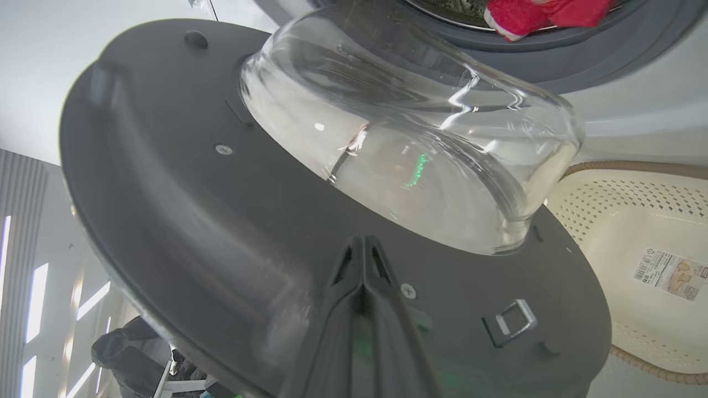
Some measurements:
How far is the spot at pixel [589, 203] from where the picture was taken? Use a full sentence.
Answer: Along the camera's viewing axis, the spot at pixel [589, 203] is 0.407 m out.
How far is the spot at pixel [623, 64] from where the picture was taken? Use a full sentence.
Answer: Along the camera's viewing axis, the spot at pixel [623, 64] is 0.244 m out.
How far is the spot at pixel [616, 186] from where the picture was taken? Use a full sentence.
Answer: Along the camera's viewing axis, the spot at pixel [616, 186] is 0.384 m out.
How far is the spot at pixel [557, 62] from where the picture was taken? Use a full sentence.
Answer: Along the camera's viewing axis, the spot at pixel [557, 62] is 0.293 m out.
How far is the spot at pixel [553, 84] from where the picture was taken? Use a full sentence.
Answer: Along the camera's viewing axis, the spot at pixel [553, 84] is 0.300 m out.
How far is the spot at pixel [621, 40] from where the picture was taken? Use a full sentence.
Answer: Along the camera's viewing axis, the spot at pixel [621, 40] is 0.237 m out.
